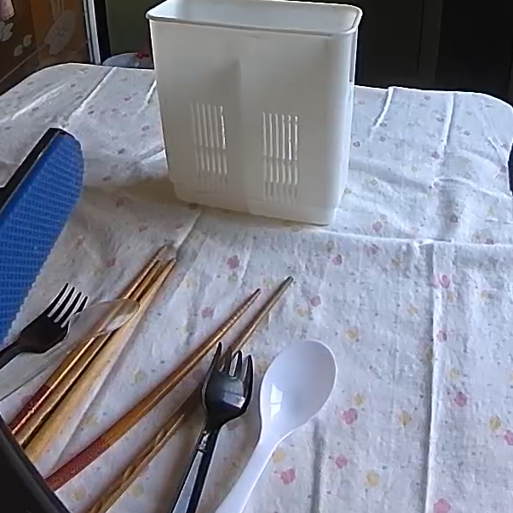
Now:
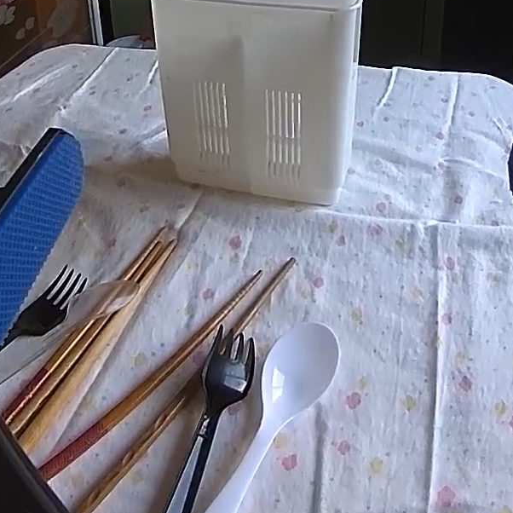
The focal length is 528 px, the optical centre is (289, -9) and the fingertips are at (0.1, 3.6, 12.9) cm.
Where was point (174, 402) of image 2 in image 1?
[173, 418]
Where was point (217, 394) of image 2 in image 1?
[216, 409]
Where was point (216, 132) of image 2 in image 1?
[213, 153]
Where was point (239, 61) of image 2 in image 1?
[236, 83]
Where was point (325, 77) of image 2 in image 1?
[322, 100]
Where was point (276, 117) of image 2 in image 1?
[273, 138]
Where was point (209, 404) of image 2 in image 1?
[208, 419]
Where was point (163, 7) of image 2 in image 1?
[161, 30]
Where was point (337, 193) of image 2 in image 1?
[333, 212]
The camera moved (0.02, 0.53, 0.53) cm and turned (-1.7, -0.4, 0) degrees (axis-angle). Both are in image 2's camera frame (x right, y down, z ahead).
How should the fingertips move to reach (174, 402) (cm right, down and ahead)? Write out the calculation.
Same point in image 1: (173, 418)
Lens distortion: too large to triangulate
Depth ≈ 20.3 cm
Right of the camera ≈ -5.9 cm
Down from the camera ≈ 21.0 cm
From the fingertips = (right, down, depth) − fingertips = (-5.9, 21.0, 20.3) − (0.1, 3.6, 12.9) = (-6.0, 17.4, 7.4) cm
Would closing now pinch that exact spot? no
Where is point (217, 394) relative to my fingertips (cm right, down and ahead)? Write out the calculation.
Same point in image 1: (216, 409)
Lens distortion: too large to triangulate
Depth ≈ 20.3 cm
Right of the camera ≈ -3.5 cm
Down from the camera ≈ 20.0 cm
From the fingertips = (right, down, depth) − fingertips = (-3.5, 20.0, 20.3) − (0.1, 3.6, 12.9) = (-3.6, 16.4, 7.4) cm
Would closing now pinch that exact spot? no
